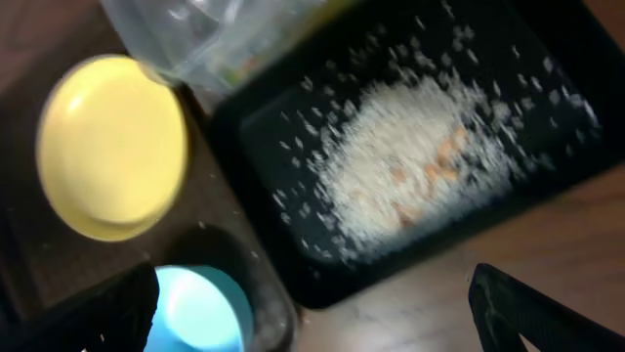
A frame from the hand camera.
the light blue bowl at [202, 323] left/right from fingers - left 10.5 cm
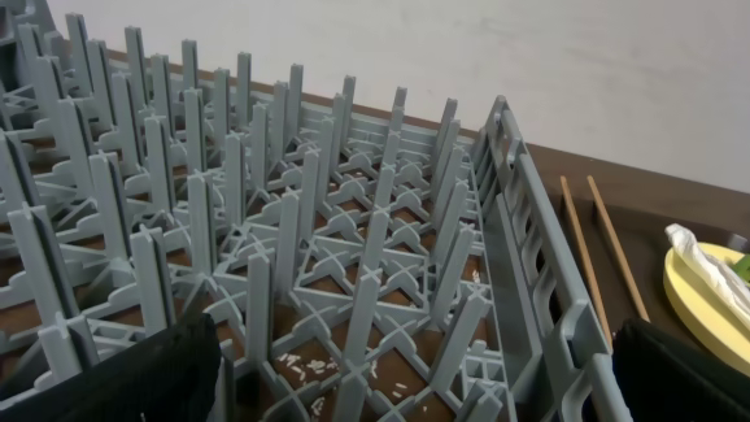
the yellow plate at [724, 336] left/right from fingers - right 26.2 cm
